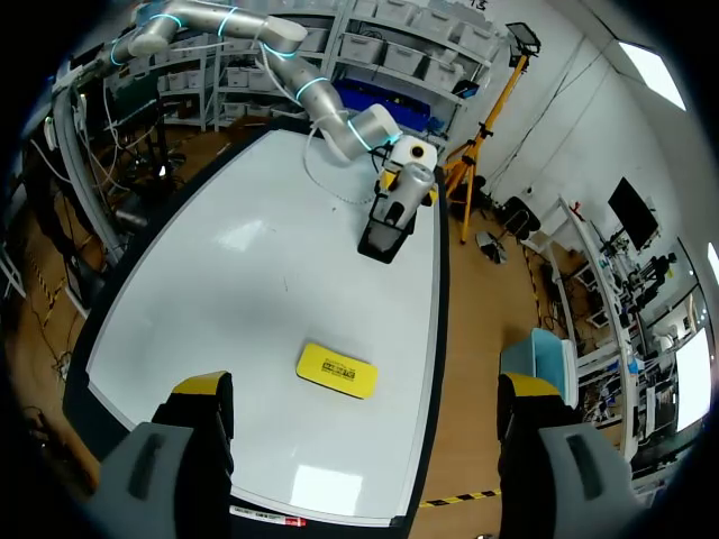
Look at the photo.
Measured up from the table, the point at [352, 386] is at 2.5 centimetres.
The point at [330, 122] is 14.1 centimetres above the table.
